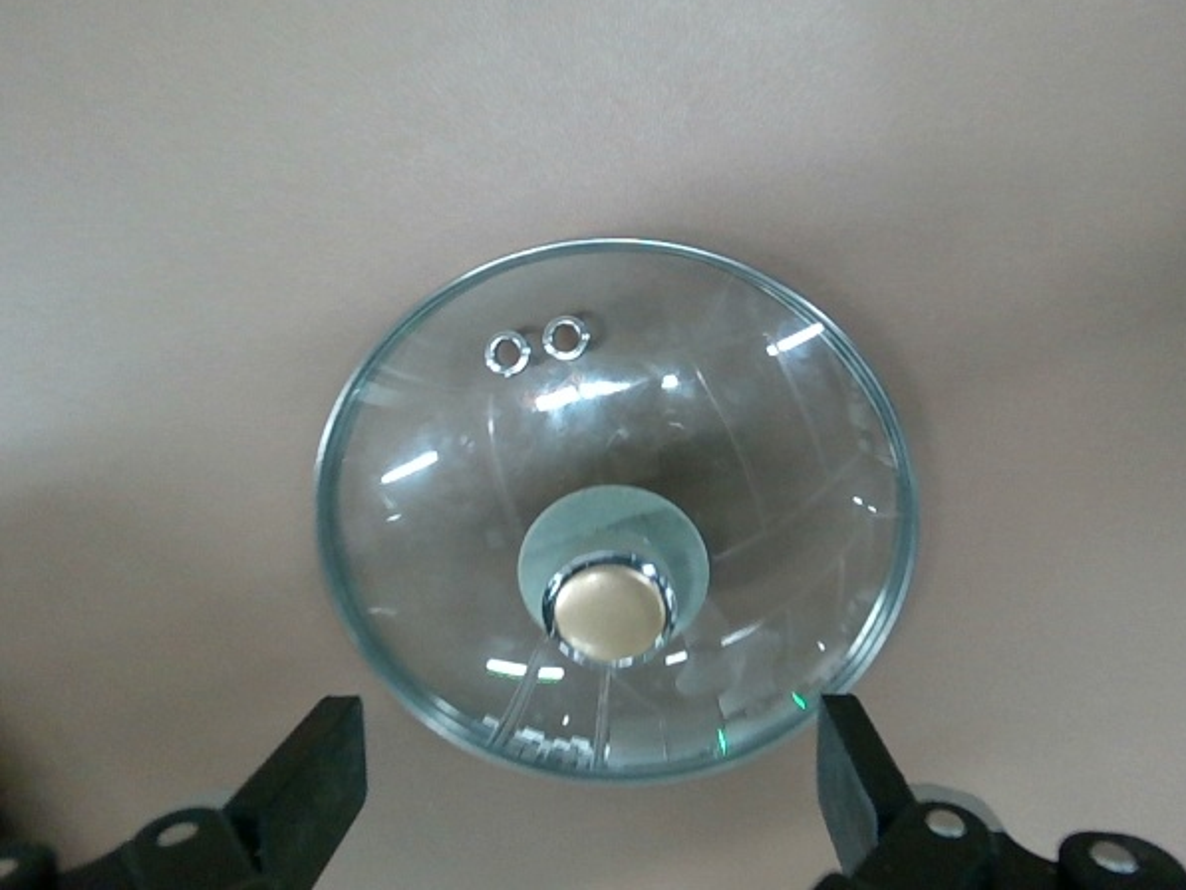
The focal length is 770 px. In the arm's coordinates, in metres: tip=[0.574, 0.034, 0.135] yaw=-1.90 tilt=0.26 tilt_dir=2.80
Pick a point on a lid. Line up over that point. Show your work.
Lid: at (620, 511)
Spot straight below the gripper: (615, 457)
Offset right in the image: about 0.003 m
Offset up in the image: about -0.011 m
Image right, in the arm's axes = (cos(yaw), sin(yaw)) = (cos(-1.90), sin(-1.90)) = (-0.323, -0.946)
Image up, in the arm's axes = (-sin(yaw), cos(yaw)) = (0.946, -0.323)
Move = offset right * image right + offset up * image up = 0.003 * (-0.323, -0.946) + (-0.011) * (0.946, -0.323) = (-0.011, 0.001) m
New position = tip + move = (0.574, 0.034) + (-0.011, 0.001) = (0.563, 0.035) m
Distance to move = sqrt((-0.011)^2 + 0.001^2) = 0.011 m
Lined up to begin with (within 0.02 m)? 0.011 < 0.02, so yes
